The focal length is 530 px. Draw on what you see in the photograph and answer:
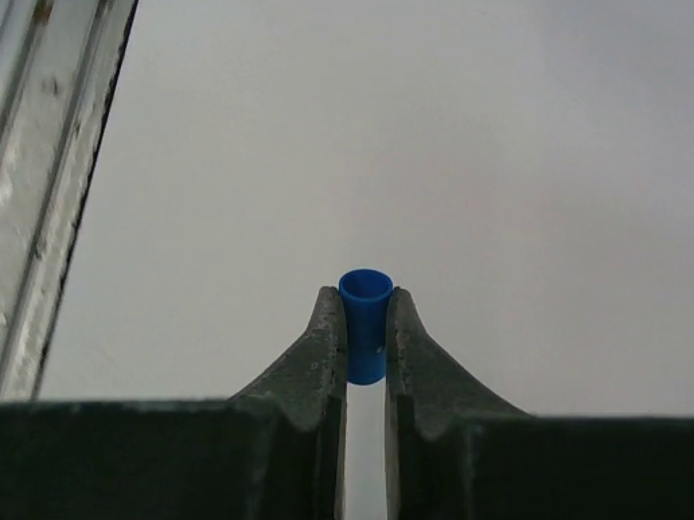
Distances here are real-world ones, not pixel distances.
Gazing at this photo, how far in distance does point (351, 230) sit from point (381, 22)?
0.17 m

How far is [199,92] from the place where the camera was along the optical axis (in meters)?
0.34

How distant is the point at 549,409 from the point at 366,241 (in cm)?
19.0

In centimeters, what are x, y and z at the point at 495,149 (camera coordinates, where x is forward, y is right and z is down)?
(41.9, 12.1, -9.0)

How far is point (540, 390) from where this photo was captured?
391mm

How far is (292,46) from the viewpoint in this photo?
36.6 cm

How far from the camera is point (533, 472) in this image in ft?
0.10

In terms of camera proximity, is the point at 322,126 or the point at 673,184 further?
the point at 673,184

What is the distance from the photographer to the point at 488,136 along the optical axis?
420 mm

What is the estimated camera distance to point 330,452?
77 millimetres

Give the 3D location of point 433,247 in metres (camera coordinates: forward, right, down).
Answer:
(0.379, 0.063, -0.009)

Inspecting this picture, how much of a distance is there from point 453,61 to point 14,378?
36.9cm

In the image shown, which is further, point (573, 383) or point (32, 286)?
point (573, 383)

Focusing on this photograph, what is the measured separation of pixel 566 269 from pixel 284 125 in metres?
0.26

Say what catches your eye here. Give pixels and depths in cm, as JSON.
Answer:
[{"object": "blue cap", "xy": [366, 321], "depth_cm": 13.6}]

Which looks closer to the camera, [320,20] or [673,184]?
[320,20]

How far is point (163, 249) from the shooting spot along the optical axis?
0.31 metres

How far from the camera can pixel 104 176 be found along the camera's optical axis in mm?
304
